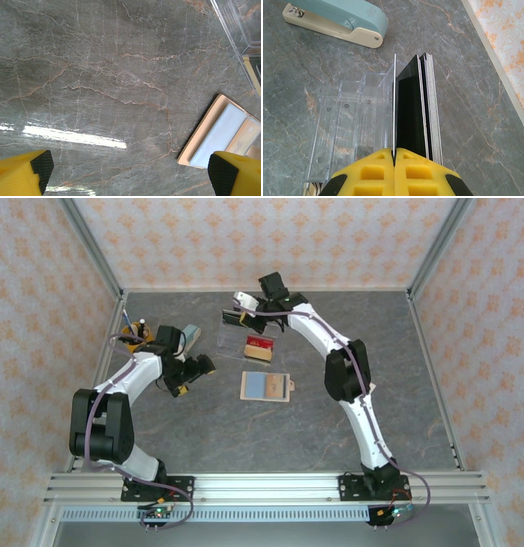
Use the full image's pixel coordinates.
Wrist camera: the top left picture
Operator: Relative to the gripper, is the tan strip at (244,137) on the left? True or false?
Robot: false
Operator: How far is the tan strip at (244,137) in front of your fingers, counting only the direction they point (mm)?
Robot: 132 millimetres more.
